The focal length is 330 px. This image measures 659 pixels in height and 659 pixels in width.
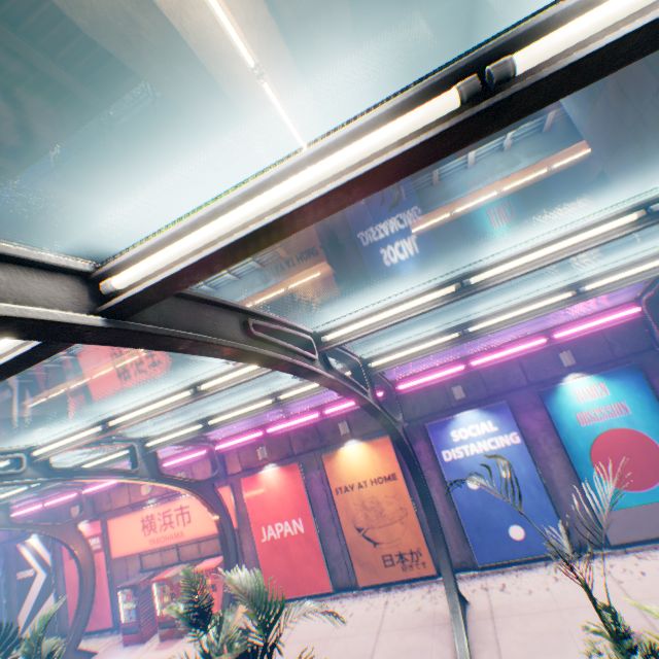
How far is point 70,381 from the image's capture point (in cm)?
2431

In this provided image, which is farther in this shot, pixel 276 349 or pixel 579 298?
pixel 579 298

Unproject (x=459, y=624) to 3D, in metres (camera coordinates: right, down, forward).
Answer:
(3.02, 6.83, 7.63)

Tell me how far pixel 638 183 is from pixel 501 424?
26.1 ft

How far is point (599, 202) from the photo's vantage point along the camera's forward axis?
18.5 metres

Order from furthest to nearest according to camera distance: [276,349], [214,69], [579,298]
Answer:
[579,298], [214,69], [276,349]

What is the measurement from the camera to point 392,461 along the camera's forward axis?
11.2 m

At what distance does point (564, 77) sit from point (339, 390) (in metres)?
5.40

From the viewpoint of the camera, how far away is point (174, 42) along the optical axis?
635 centimetres

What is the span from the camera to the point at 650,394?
915cm

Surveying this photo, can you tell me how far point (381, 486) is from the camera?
1119cm

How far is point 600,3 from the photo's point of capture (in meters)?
1.33

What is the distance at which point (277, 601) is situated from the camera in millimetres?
6285

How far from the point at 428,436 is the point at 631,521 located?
5.53m

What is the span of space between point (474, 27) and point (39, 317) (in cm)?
1394

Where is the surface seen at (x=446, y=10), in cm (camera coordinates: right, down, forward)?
(342, -932, 963)

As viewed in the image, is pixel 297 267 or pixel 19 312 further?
pixel 297 267

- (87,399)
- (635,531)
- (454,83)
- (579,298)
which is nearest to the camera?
(454,83)

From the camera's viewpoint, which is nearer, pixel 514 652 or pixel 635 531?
pixel 514 652

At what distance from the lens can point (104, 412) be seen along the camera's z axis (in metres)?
43.7

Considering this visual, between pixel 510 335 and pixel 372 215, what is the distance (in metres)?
7.17

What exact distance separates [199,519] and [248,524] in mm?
2123

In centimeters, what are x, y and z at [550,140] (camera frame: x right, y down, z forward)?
(1033, -883, 1541)
